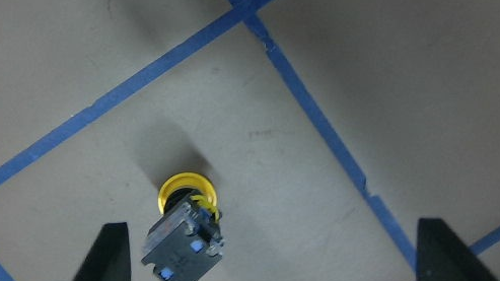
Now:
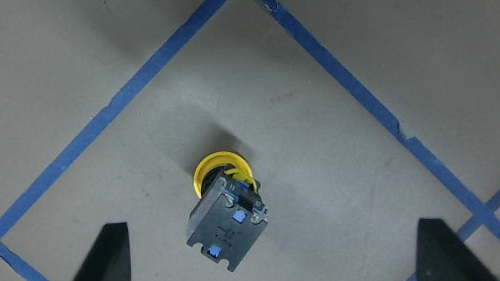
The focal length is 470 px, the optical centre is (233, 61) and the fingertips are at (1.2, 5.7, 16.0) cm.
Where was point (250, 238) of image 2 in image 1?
[202, 269]
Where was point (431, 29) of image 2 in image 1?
[415, 98]
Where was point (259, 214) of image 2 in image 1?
[215, 246]
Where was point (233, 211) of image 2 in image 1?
[192, 240]
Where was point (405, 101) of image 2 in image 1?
[376, 161]
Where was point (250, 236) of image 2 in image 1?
[202, 267]
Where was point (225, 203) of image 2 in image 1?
[185, 231]
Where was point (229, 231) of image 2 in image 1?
[184, 258]
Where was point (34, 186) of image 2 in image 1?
[3, 169]
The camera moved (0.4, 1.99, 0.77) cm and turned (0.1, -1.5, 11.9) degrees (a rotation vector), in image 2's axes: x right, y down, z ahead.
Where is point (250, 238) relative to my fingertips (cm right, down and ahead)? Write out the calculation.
Match in image 1: (202, 269)
Lens distortion: small
With the camera's turn undone = (202, 269) rotated by (-0.1, 1.5, -11.9) degrees = (258, 271)
Disparity in y = 271 - 238 = 33 px
Pixels from centre = 271 - 61 = 210 px
Depth = (focal length × move down - pixels from centre × move ahead) / disparity = (470 × 1.99 - 210 × 0.77) / 33 = (935.3 - 161.7) / 33 = 773.6 / 33 = 23.4 cm
Right of the camera = (x - centre x) × depth / focal length = (250 - 233) × 23.4 / 470 = 0.8 cm
Down from the camera = (y - centre y) × depth / focal length = (238 - 61) × 23.4 / 470 = 8.8 cm
From the fingertips = (right, down, depth) - fingertips = (0.8, 8.8, 23.4) - (1.2, 5.7, 16.0) = (-0.4, 3.1, 7.4) cm
Between the fingers? no
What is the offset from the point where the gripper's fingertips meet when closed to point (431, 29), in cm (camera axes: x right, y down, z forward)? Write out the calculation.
Match in image 1: (415, 98)
Lens distortion: small
With the camera's turn undone = (415, 98) rotated by (-0.1, 1.5, -11.9) degrees = (433, 59)
Disparity in y = 59 - 29 = 30 px
Pixels from centre = 59 - 61 = -2 px
Depth = (focal length × move down - pixels from centre × move ahead) / disparity = (470 × 1.99 - (-2) × 0.77) / 30 = (935.3 - (-1.54)) / 30 = 936.84 / 30 = 31.2 cm
Right of the camera = (x - centre x) × depth / focal length = (431 - 233) × 31.2 / 470 = 13.1 cm
Down from the camera = (y - centre y) × depth / focal length = (29 - 61) × 31.2 / 470 = -2.1 cm
From the fingertips = (right, down, depth) - fingertips = (13.1, -2.1, 31.2) - (1.2, 5.7, 16.0) = (11.9, -7.8, 15.2) cm
Between the fingers? no
